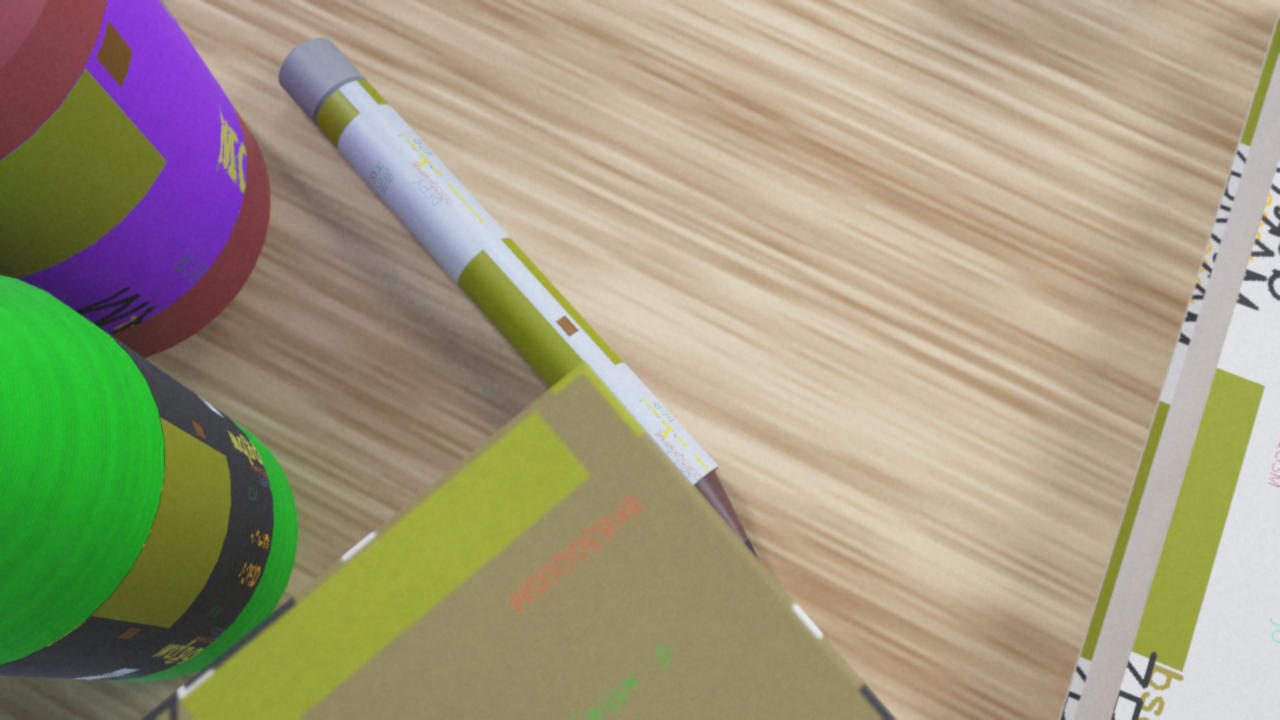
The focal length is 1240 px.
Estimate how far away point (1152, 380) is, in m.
0.222
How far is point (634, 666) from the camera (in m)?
0.085
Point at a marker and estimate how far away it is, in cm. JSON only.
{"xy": [478, 250], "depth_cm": 21.5}
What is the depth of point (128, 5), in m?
0.166
